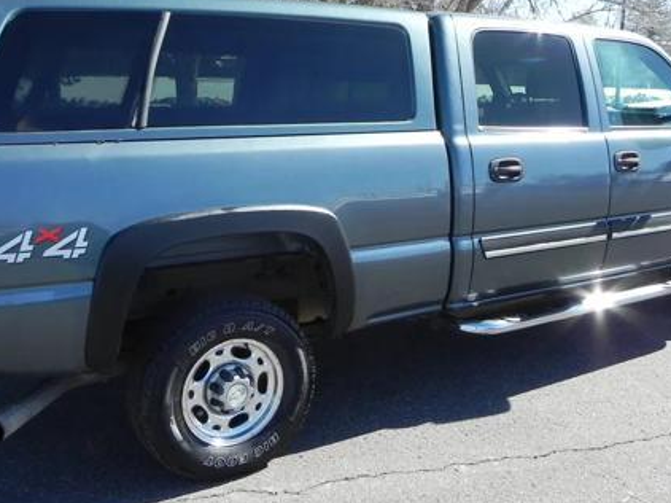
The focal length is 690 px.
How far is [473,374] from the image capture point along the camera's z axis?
402 centimetres

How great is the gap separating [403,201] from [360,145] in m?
0.32

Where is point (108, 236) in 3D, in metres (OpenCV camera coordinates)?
(-0.83, -0.06, 2.54)

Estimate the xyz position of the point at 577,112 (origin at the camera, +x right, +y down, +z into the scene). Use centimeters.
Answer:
(134, -77, 377)

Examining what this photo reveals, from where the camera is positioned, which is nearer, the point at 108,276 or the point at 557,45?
the point at 108,276

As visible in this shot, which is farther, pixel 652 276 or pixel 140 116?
pixel 652 276

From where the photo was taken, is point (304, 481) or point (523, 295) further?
point (523, 295)

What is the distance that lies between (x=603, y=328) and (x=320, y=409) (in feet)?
7.35

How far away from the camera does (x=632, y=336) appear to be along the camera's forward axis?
4.58m

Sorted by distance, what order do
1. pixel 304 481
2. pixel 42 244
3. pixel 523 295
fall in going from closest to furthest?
1. pixel 42 244
2. pixel 304 481
3. pixel 523 295

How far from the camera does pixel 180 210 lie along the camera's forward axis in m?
2.63

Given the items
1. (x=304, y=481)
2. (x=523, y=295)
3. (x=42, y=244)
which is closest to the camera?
(x=42, y=244)

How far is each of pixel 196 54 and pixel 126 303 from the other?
1.03 m

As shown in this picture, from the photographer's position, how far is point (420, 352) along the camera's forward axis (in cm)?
437

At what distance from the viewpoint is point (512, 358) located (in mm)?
4223

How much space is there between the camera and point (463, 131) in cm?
330

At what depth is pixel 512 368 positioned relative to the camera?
13.4 feet

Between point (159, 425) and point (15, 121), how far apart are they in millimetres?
1271

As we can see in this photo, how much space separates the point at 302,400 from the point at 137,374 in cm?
73

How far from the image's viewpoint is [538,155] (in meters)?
3.52

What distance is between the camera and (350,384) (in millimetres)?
3925

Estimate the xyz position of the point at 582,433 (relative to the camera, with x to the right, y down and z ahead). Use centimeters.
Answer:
(119, 88, 333)

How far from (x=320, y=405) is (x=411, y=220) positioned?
116cm
